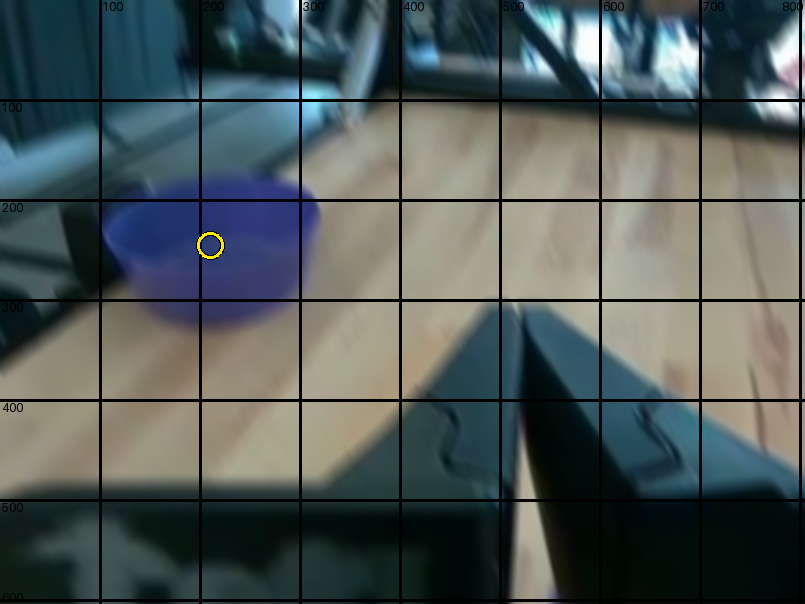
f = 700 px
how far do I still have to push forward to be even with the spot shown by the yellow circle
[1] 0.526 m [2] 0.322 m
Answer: [2] 0.322 m
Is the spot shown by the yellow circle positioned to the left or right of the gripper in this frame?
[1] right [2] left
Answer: [2] left
